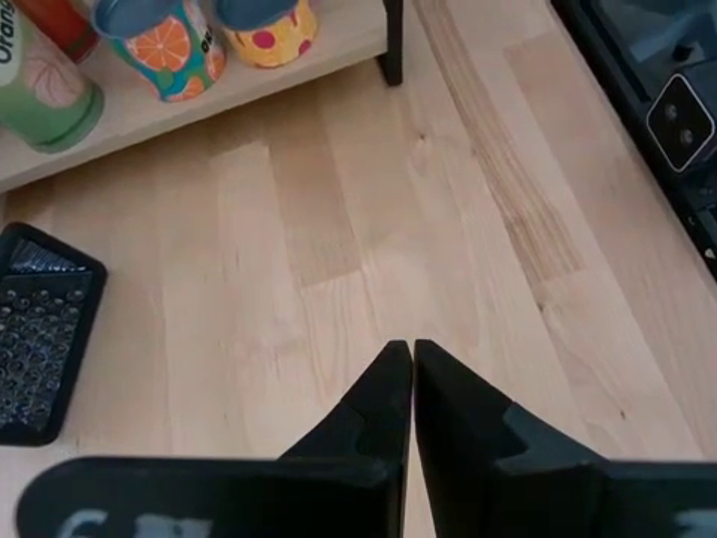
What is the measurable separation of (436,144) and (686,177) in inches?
6.01

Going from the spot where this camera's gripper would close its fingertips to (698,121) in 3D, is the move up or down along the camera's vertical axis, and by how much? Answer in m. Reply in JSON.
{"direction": "up", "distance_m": 0.098}

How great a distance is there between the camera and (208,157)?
381mm

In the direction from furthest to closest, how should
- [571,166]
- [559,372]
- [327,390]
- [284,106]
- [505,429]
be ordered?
[284,106], [571,166], [327,390], [559,372], [505,429]

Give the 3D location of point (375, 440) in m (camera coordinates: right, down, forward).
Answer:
(0.002, 0.022, 0.062)

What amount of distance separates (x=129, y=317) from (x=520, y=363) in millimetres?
262

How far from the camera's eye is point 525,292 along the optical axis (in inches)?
11.25

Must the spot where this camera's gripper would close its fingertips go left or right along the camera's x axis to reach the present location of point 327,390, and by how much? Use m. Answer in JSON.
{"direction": "left", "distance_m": 0.029}

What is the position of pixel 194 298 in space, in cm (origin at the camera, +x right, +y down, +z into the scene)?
(-11.3, 2.0, 33.4)

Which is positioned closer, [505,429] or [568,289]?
[505,429]

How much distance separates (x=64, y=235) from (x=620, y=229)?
1.318 feet

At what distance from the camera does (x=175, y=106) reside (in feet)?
1.12

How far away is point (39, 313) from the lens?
306mm

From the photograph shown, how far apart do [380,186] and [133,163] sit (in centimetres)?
20.9

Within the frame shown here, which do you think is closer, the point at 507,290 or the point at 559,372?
the point at 559,372

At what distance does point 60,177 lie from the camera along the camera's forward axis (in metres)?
0.41

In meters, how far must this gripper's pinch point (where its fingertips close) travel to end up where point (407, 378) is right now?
0.03

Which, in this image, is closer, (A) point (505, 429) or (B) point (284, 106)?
(A) point (505, 429)

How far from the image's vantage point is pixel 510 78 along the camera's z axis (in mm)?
349

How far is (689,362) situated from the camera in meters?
0.25

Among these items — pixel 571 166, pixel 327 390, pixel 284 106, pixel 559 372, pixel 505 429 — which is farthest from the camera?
pixel 284 106

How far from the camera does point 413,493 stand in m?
0.26

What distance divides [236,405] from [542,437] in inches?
10.31

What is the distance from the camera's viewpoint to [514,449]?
0.196 ft

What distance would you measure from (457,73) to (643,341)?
225 mm

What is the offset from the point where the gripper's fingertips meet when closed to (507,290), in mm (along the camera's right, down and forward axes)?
(78, -7, 179)

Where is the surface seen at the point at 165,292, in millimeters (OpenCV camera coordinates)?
(-136, 16, 341)
